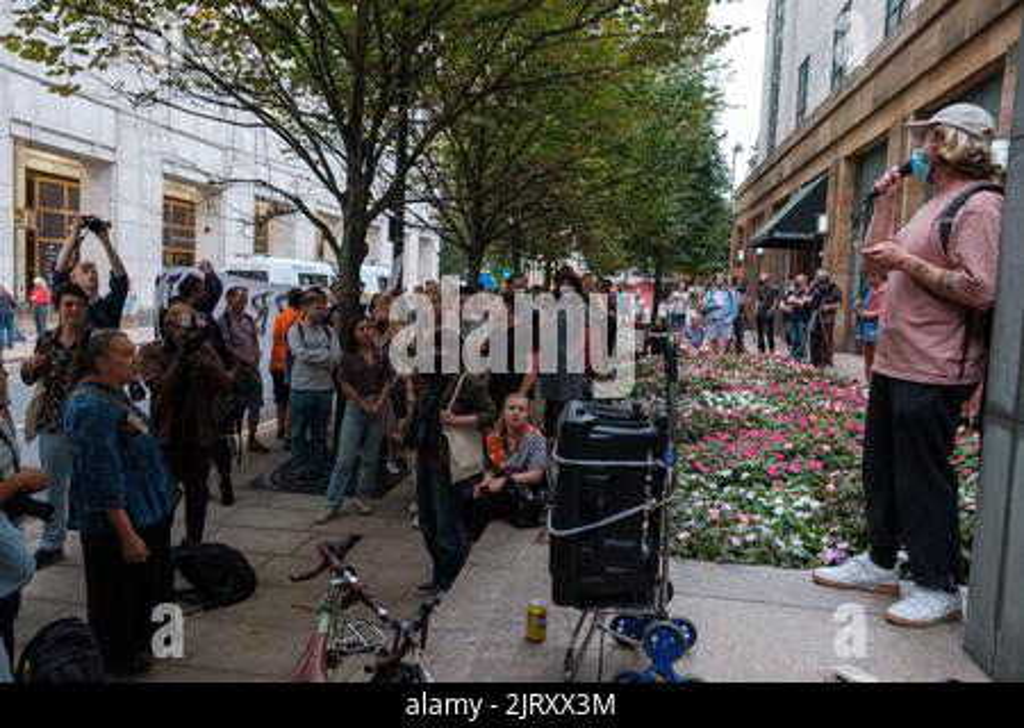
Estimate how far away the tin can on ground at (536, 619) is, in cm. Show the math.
Opposite edges: (537, 599), (535, 644)
True span ≈ 18.7 cm
Span in the image = √((537 − 535)² + (644 − 599)²) = 45 px
Focal length ≈ 850 px
Distance from the camera = focal length × true span / span in the image = 850 × 18.7 / 45 = 353.2 cm
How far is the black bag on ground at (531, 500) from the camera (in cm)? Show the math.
Opposite edges: (528, 483), (528, 528)
True span ≈ 27.5 cm
Span in the image = 528 − 483 = 45 px
Distance from the camera = focal length × true span / span in the image = 850 × 27.5 / 45 = 519.4 cm
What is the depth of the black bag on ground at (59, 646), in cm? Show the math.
Opposite edges: (15, 666), (105, 666)
True span ≈ 31.0 cm
Span in the image = 105 − 15 = 90 px
Distance from the camera = focal length × true span / span in the image = 850 × 31.0 / 90 = 292.8 cm
